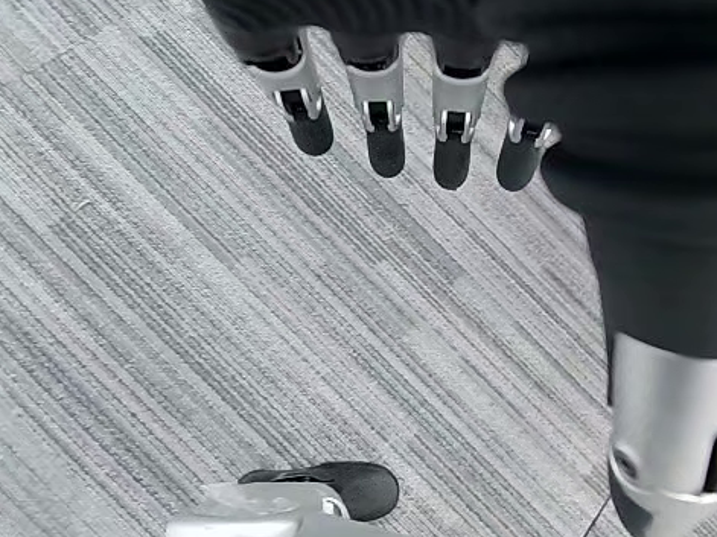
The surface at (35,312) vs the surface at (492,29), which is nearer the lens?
Pretty sure it's the surface at (492,29).
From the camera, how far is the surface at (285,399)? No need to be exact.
Estimated at 59 cm.
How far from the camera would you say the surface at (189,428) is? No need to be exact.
Around 58 cm.
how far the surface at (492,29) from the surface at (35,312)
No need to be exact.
The distance is about 67 cm.
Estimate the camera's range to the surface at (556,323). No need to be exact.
About 65 cm.
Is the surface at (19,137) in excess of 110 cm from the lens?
nope
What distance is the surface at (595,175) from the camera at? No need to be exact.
About 6 cm from the camera.
